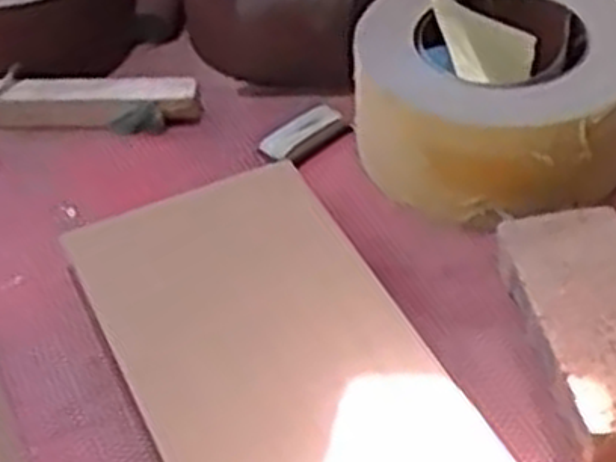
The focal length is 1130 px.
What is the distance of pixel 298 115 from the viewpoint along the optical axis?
105.3 centimetres

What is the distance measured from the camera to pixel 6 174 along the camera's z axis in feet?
3.363

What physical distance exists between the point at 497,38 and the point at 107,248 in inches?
15.71

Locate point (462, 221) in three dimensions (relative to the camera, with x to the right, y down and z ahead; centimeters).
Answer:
(13.2, -0.8, 96.0)

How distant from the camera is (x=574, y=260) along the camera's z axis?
87.2 centimetres

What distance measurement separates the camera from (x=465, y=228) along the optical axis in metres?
0.960

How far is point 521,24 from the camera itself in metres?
1.031

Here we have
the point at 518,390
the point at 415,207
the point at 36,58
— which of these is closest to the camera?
the point at 518,390

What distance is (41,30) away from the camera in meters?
1.063

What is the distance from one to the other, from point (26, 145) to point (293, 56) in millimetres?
266

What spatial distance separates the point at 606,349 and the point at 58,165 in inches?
20.20

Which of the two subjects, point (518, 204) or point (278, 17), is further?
point (278, 17)

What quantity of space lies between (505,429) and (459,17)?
0.375 metres

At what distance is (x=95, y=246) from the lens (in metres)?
0.915

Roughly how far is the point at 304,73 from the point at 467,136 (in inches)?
9.53

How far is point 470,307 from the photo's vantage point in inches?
35.90

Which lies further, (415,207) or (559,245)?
(415,207)

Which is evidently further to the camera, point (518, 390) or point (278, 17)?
point (278, 17)

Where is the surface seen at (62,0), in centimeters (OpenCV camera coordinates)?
(-22.6, -21.2, 104.2)

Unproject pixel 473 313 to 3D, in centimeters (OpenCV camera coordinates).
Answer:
(13.3, 6.6, 90.8)

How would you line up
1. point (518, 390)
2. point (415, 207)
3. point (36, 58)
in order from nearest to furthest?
point (518, 390), point (415, 207), point (36, 58)

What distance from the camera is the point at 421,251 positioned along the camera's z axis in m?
0.970

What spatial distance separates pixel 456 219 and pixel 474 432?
25.4 cm
